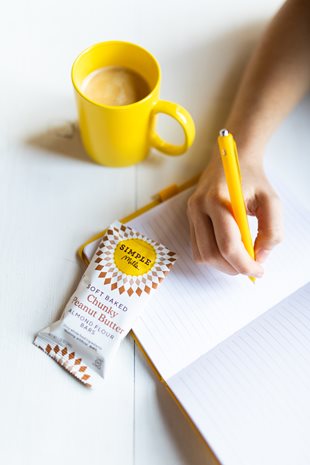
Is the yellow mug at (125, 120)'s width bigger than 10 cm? Nope
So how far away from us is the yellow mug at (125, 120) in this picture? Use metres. I'd say 0.586 m.
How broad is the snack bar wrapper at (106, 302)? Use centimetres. Just about 5.5 cm.
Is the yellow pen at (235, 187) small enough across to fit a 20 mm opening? Yep
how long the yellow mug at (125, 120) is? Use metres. About 0.109 m.
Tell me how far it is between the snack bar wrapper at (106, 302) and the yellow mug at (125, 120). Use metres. roughly 0.156 m
